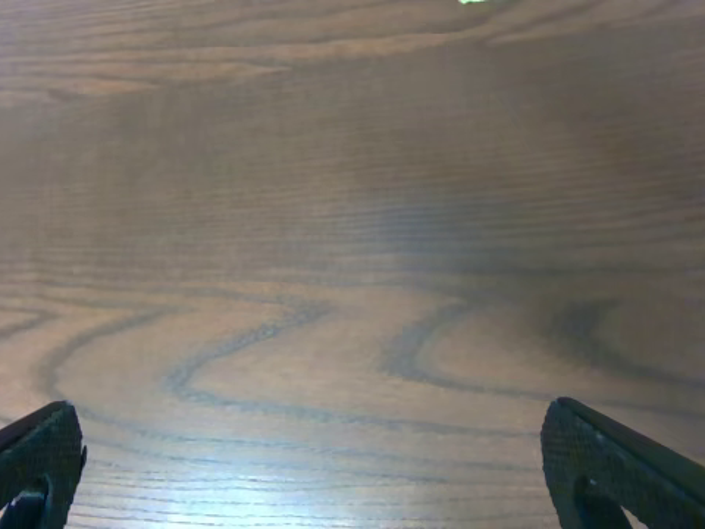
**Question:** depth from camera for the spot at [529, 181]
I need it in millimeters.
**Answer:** The spot at [529, 181] sits about 300 mm away.

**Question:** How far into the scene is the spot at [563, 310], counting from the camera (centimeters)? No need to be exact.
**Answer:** Maybe 28 cm.

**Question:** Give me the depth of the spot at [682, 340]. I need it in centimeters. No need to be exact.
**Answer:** Its depth is about 27 cm.

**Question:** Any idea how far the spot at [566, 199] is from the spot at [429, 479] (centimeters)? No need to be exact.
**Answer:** Approximately 18 cm.

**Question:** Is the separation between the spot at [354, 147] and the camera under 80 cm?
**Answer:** yes

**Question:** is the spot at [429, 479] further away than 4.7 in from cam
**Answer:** yes

